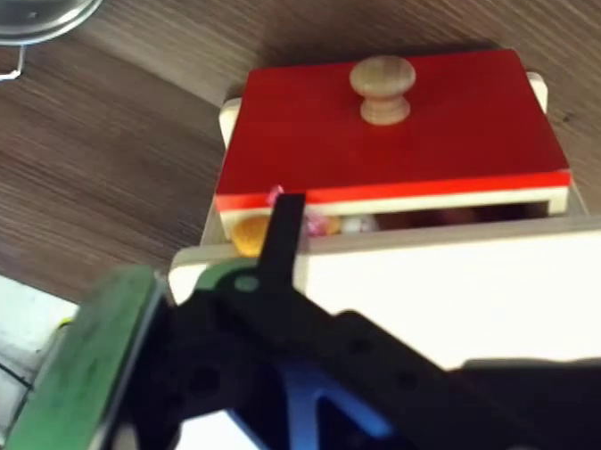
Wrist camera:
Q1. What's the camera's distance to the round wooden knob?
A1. 22.8 centimetres

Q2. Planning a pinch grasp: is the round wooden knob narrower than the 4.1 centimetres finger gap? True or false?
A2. true

